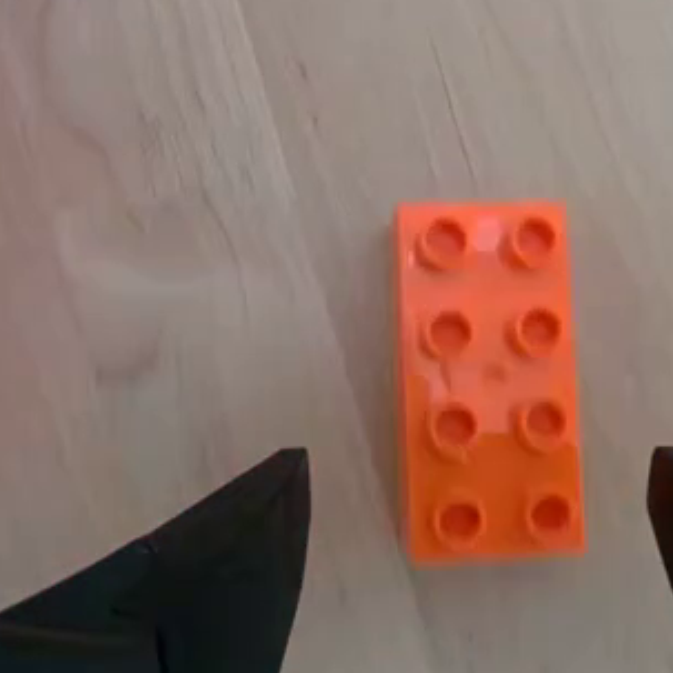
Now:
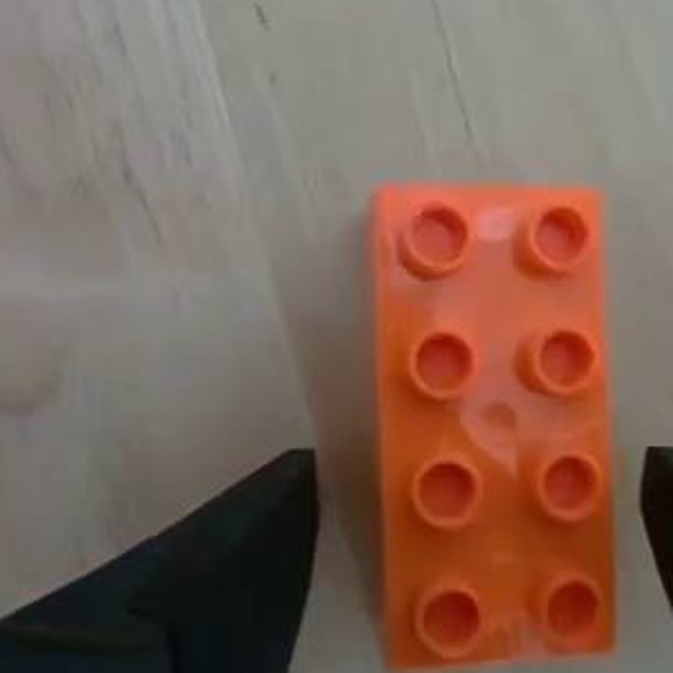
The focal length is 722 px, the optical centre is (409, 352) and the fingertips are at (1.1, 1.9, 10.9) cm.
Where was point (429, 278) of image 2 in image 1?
[438, 272]
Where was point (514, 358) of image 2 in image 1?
[503, 330]
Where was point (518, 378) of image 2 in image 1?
[506, 345]
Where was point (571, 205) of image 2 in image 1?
[543, 215]
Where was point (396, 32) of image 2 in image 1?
[407, 83]
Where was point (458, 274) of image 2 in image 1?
[460, 268]
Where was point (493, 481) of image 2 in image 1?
[489, 422]
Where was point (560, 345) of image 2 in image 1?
[538, 319]
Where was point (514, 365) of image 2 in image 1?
[503, 335]
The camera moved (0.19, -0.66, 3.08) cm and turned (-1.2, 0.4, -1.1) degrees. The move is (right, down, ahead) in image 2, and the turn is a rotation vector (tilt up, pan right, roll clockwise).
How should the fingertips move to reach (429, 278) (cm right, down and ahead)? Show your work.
Match in image 1: (438, 272)
Lens distortion: small
With the camera's turn undone = (438, 272) rotated by (1.2, -0.4, 1.1) degrees = (435, 257)
Shift in y = 257 − 278 = -21 px
Pixels from centre = 257 − 352 = -95 px
Depth = (focal length × move down − pixels from centre × move ahead) / shift = (722 × (-0.66) − (-95) × 3.08) / (-21) = (-476.52 − (-292.6)) / (-21) = -183.92 / (-21) = 8.8 cm
Right of the camera = (x − centre x) × depth / focal length = (429 − 409) × 8.8 / 722 = 0.2 cm
Down from the camera = (y − centre y) × depth / focal length = (278 − 352) × 8.8 / 722 = -0.9 cm
Offset = (right, down, depth) − fingertips = (0.2, -0.9, 8.8) − (1.1, 1.9, 10.9) = (-0.9, -2.8, -2.1) cm
Between the fingers? no
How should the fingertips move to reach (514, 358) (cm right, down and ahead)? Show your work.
Match in image 1: (503, 330)
Lens distortion: small
With the camera's turn undone = (503, 330) rotated by (1.2, -0.4, 1.1) degrees = (499, 317)
Shift in y = 317 − 358 = -41 px
Pixels from centre = 317 − 352 = -35 px
Depth = (focal length × move down − pixels from centre × move ahead) / shift = (722 × (-0.66) − (-35) × 3.08) / (-41) = (-476.52 − (-107.8)) / (-41) = -368.72 / (-41) = 9.0 cm
Right of the camera = (x − centre x) × depth / focal length = (514 − 409) × 9.0 / 722 = 1.3 cm
Down from the camera = (y − centre y) × depth / focal length = (358 − 352) × 9.0 / 722 = 0.1 cm
Offset = (right, down, depth) − fingertips = (1.3, 0.1, 9.0) − (1.1, 1.9, 10.9) = (0.2, -1.8, -1.9) cm
Between the fingers? no
